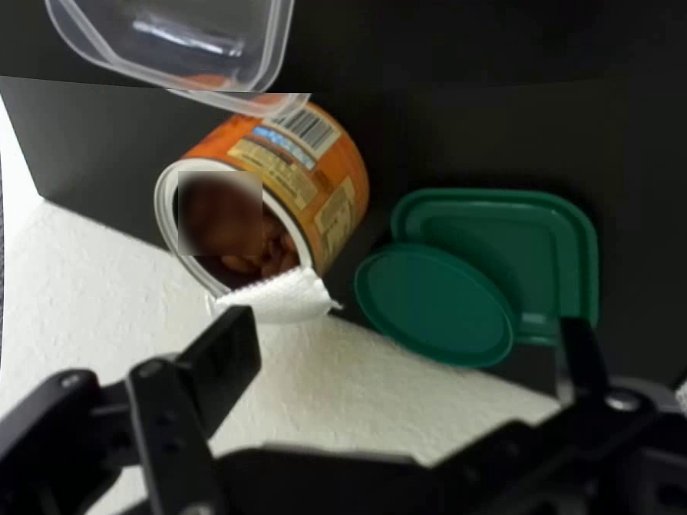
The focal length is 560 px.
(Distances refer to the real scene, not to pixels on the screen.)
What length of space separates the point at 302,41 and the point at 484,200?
0.344ft

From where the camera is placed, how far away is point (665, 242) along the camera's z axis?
25.5 cm

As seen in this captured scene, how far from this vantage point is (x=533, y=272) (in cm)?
27.6

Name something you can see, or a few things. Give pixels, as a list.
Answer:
- dark food (279, 254)
- can (309, 160)

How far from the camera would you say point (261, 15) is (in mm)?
220

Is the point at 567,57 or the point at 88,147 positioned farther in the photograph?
the point at 88,147

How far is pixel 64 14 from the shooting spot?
20.8 centimetres

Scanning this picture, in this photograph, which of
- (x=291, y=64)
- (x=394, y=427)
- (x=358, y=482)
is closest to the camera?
(x=358, y=482)

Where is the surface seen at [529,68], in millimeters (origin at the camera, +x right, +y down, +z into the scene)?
(70, -72, 219)

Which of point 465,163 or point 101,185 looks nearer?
point 465,163

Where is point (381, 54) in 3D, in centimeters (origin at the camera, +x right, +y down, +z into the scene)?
(1.5, -8.1, 22.6)

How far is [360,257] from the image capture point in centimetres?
30.0

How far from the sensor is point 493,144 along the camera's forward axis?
0.791 feet

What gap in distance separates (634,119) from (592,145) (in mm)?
17

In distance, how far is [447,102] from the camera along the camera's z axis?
0.766 feet

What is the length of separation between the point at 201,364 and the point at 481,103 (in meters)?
0.165

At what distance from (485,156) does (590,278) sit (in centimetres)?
8.1

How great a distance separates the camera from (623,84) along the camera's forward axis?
0.217m
